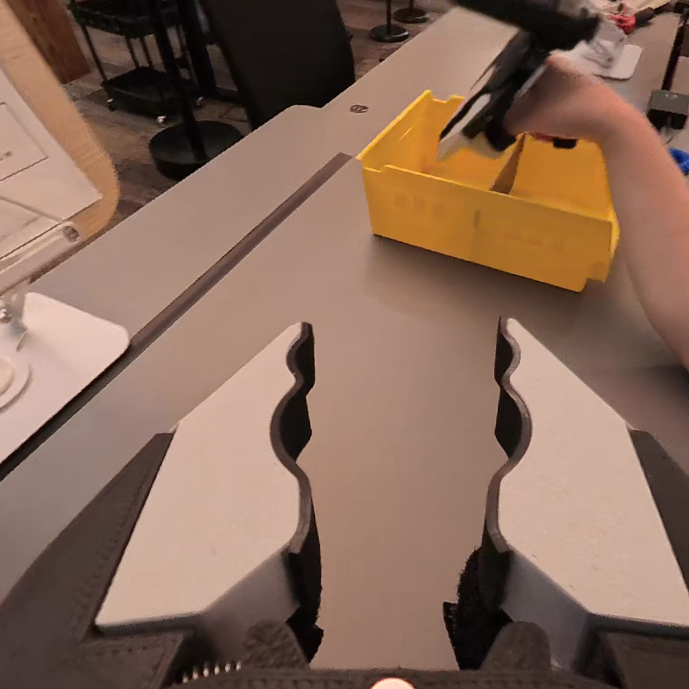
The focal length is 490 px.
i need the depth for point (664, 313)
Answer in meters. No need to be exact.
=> Its depth is about 0.43 m.
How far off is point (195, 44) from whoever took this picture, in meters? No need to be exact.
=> 2.47 m.
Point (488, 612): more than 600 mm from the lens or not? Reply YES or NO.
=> NO
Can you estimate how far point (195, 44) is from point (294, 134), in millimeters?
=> It comes to 2029 mm.
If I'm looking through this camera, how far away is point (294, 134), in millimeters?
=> Roughly 831 mm.
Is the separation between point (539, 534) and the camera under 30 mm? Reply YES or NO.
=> NO
